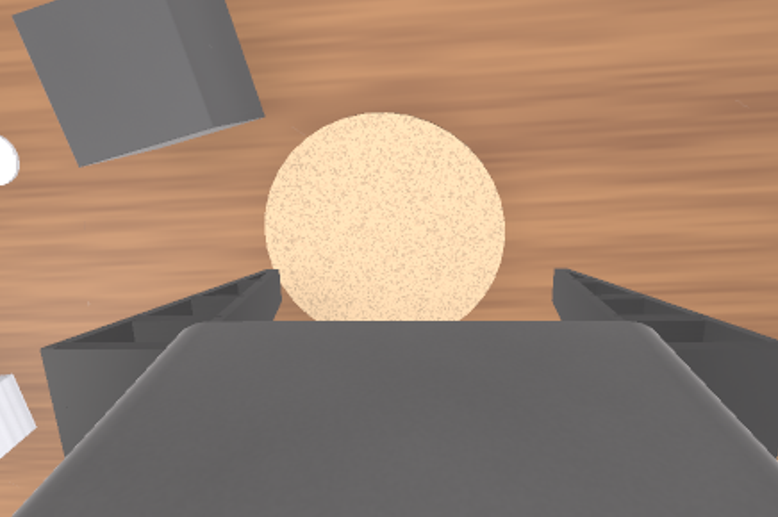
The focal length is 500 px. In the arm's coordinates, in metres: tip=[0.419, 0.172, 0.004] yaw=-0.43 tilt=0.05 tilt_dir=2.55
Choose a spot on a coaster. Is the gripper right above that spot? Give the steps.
Coaster: at (384, 221)
Spot straight below the gripper: (420, 248)
Error right in the picture ≈ -0.015 m
Error up in the picture ≈ 0.011 m
Picture right, in the arm's axes = (cos(yaw), sin(yaw)) = (cos(-0.43), sin(-0.43)) = (0.909, -0.417)
Picture up, in the arm's axes = (-sin(yaw), cos(yaw)) = (0.417, 0.909)
Move = error right * picture right + error up * picture up = -0.015 * (0.909, -0.417) + 0.011 * (0.417, 0.909) = (-0.009, 0.016) m
New position = tip + move = (0.419, 0.172) + (-0.009, 0.016) = (0.410, 0.188) m
Length of the move = sqrt((-0.009)^2 + 0.016^2) = 0.018 m
Lined up (within 0.02 m)? 0.018 < 0.02, so yes
